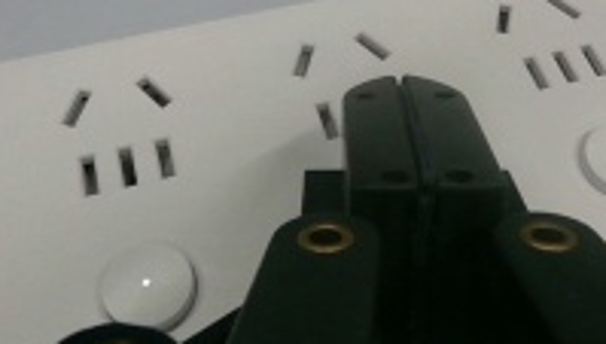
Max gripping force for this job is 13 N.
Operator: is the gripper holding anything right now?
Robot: No, I can't see anything held between its jaws.
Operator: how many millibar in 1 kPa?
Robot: 10 millibar
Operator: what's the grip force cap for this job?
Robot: 13 N
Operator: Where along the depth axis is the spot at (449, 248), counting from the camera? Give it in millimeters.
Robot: Around 79 mm
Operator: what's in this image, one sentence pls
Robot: A dark gripper with its jaws together is in front of a white panel with slotted power sockets and round white buttons.
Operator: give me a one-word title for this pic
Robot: Sockets
